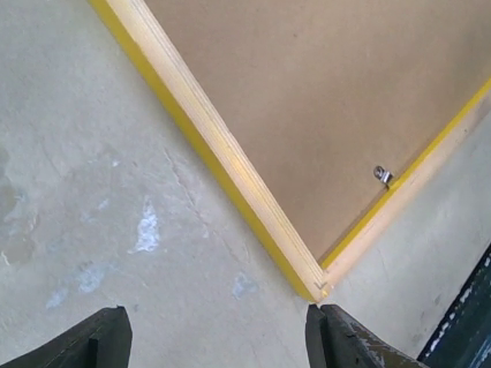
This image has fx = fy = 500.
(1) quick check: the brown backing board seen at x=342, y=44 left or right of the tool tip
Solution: Right.
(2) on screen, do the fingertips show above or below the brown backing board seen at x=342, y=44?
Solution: Below.
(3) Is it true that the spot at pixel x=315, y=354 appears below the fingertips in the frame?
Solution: Yes.
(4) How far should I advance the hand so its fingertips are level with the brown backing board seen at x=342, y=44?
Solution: About 20.4 cm.
